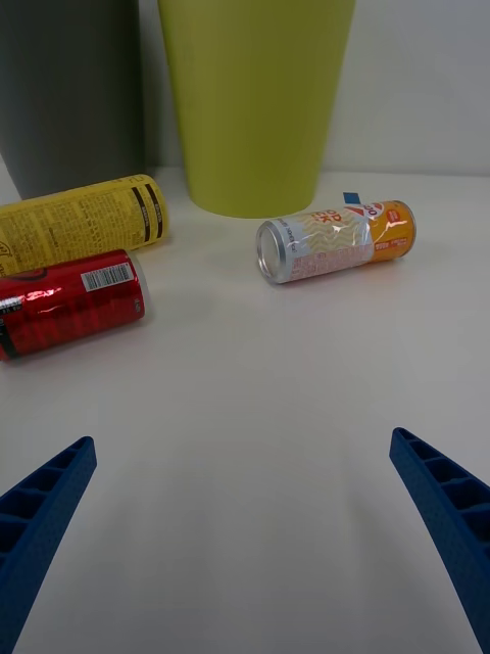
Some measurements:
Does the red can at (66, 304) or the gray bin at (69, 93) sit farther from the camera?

The gray bin.

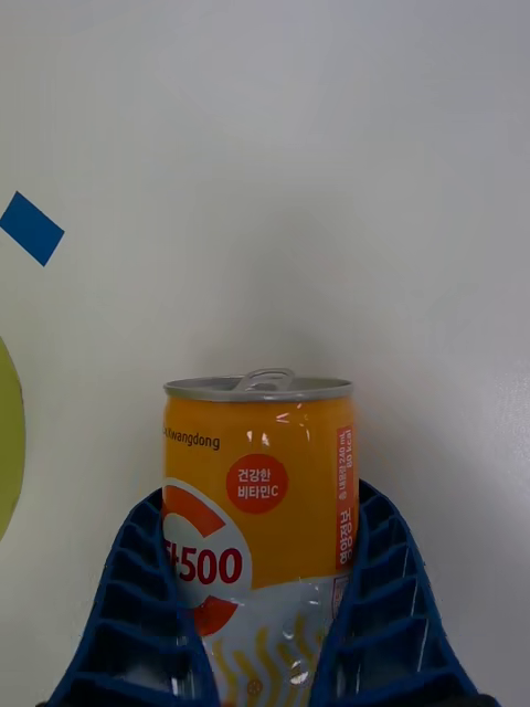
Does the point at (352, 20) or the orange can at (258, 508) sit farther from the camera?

The point at (352, 20).

